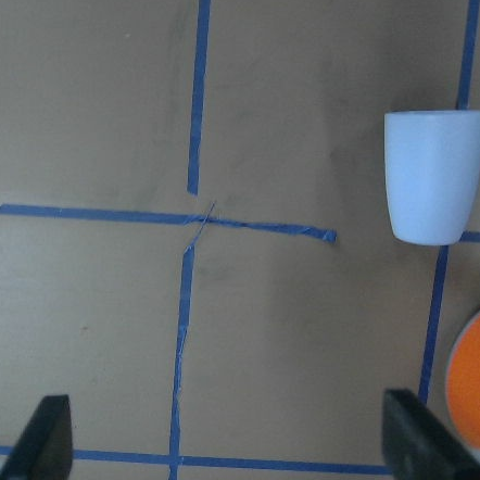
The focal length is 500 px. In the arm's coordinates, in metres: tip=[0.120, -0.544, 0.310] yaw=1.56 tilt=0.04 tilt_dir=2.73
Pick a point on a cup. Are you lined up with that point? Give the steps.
Cup: at (433, 148)
Going straight down, the gripper lands at: (197, 259)
Offset right in the image ≈ 0.184 m
Offset up in the image ≈ 0.094 m
Image right, in the arm's axes = (cos(yaw), sin(yaw)) = (cos(1.56), sin(1.56)) = (0.011, 1.000)
Image up, in the arm's axes = (-sin(yaw), cos(yaw)) = (-1.000, 0.011)
Move = offset right * image right + offset up * image up = 0.184 * (0.011, 1.000) + 0.094 * (-1.000, 0.011) = (-0.092, 0.185) m
Target = tip + move = (0.120, -0.544) + (-0.092, 0.185) = (0.028, -0.359) m
Length of the move = sqrt((-0.092)^2 + 0.185^2) = 0.207 m
Lined up (within 0.02 m)? 0.207 >= 0.02, so no
